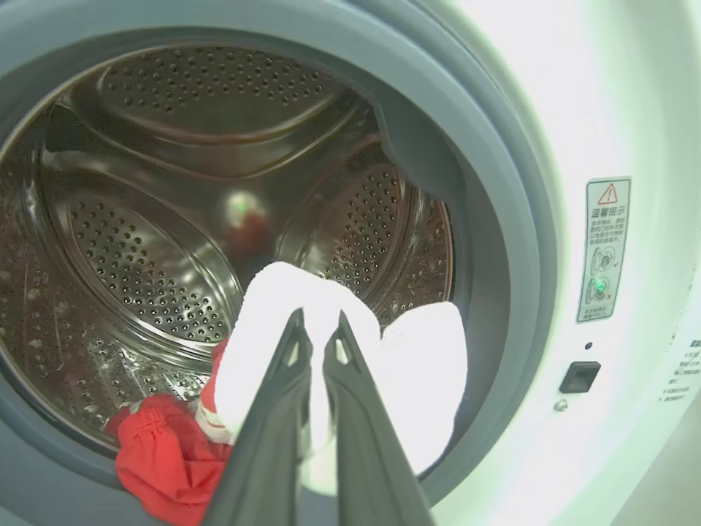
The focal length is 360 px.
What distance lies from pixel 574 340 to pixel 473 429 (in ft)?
0.268

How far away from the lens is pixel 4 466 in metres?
0.176

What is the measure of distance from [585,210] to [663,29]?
78 millimetres

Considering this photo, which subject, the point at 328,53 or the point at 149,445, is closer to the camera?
the point at 328,53

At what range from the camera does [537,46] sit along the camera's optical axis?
150 mm

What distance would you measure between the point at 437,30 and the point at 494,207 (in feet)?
0.255

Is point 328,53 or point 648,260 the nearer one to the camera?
point 328,53

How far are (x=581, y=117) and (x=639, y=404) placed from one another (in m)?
0.185

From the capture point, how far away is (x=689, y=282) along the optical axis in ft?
0.647

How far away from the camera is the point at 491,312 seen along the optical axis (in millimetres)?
206

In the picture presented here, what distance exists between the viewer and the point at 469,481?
0.806ft

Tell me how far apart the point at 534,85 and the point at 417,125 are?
0.050 meters

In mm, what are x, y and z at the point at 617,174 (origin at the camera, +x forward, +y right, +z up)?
(182, 131, 43)

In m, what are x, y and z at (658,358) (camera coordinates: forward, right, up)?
(0.217, 0.186, -0.058)

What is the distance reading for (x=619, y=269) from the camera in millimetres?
204

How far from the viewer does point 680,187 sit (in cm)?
18.2

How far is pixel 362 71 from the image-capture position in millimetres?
146

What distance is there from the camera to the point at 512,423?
0.232 m

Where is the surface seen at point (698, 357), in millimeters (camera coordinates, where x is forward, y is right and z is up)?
(221, 215, -58)

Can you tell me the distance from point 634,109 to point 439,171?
9.0 cm
